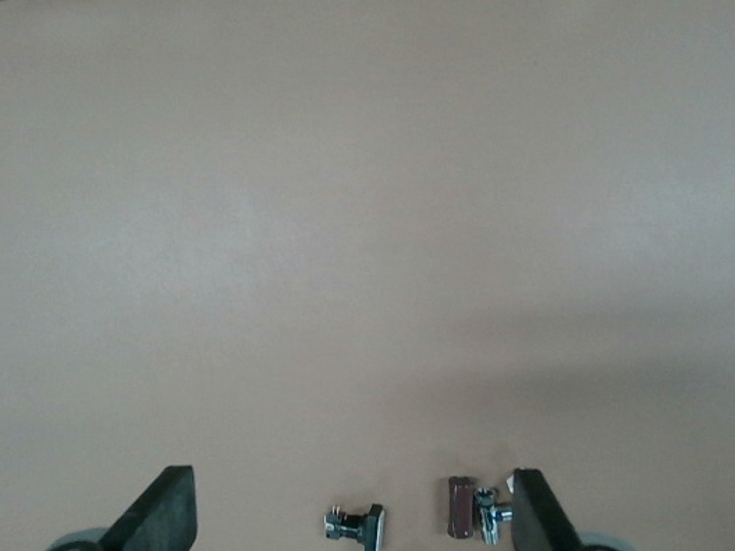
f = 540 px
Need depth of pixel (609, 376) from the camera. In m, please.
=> around 0.597 m
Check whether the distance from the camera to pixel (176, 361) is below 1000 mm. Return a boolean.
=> true
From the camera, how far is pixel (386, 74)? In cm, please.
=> around 60.4 cm
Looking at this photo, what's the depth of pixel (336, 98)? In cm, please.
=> around 60.5 cm
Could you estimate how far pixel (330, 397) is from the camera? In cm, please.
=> around 60.4 cm
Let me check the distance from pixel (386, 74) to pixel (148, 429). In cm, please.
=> around 47.8 cm
